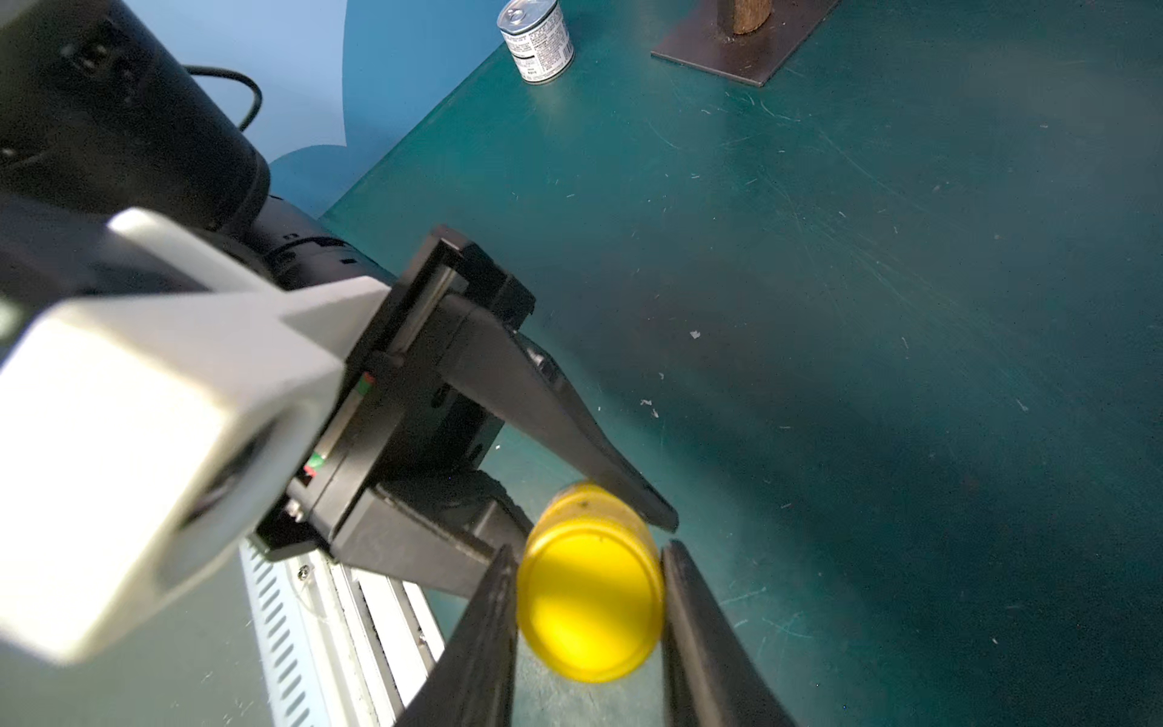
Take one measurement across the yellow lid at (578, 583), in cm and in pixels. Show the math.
True span ~ 3.0 cm
Edges: (517, 583), (662, 583)
Span in the image = 662 - 517 = 145 px
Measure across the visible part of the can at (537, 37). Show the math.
True span ~ 7.2 cm
Edges: (508, 47), (566, 29)
Span in the image = sqrt((566 - 508)**2 + (47 - 29)**2) = 61 px
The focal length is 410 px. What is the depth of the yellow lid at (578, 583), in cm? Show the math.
Distance from the camera = focal length * true span / span in the image = 410 * 3.0 / 145 = 8.5 cm
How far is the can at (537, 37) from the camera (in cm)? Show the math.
Distance from the camera = focal length * true span / span in the image = 410 * 7.2 / 61 = 48.4 cm
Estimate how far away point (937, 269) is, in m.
0.272
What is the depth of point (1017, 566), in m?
0.203
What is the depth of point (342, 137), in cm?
54.0
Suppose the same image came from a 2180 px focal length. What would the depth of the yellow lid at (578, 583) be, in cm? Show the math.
Distance from the camera = focal length * true span / span in the image = 2180 * 3.0 / 145 = 45.1 cm
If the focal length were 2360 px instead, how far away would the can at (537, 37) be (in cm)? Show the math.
Distance from the camera = focal length * true span / span in the image = 2360 * 7.2 / 61 = 278.6 cm
